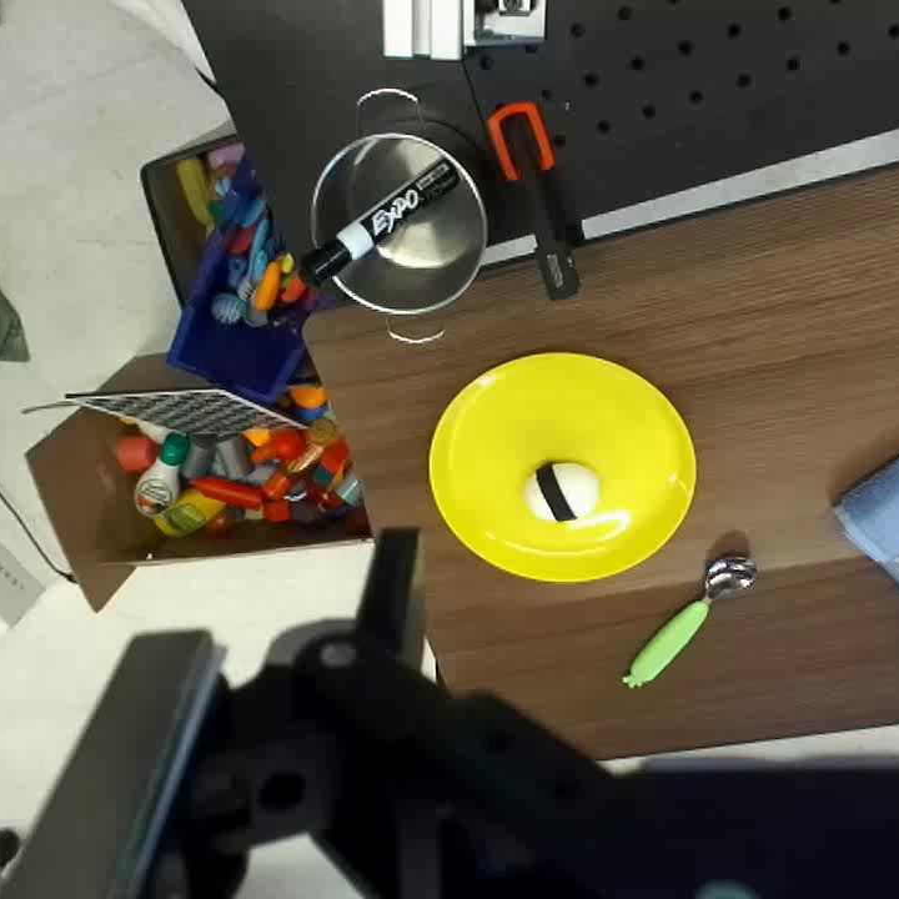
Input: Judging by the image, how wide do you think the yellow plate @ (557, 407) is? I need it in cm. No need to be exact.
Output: approx. 19 cm
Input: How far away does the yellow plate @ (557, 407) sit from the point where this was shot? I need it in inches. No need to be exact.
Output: approx. 25 in
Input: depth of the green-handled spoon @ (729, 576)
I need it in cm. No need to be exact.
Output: approx. 70 cm
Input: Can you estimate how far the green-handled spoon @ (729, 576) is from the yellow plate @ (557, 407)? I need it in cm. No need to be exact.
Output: approx. 19 cm
